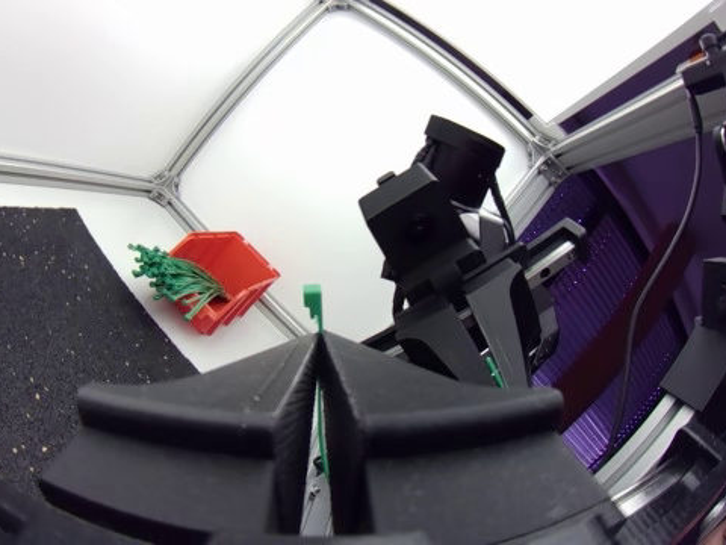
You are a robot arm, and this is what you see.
Comparing the spot at pixel <62, 97> with the spot at pixel <126, 109>, the object at greater depth is the spot at pixel <126, 109>.
Straight-line distance, the spot at pixel <560, 294> to the spot at pixel <126, 109>: 287.6 centimetres.
In the real scene, the spot at pixel <62, 97> and the spot at pixel <338, 292> are separated by 74.1 centimetres, point to point.
The vector from the spot at pixel <285, 80> to the spot at pixel <253, 220> has a length of 37.8 centimetres.
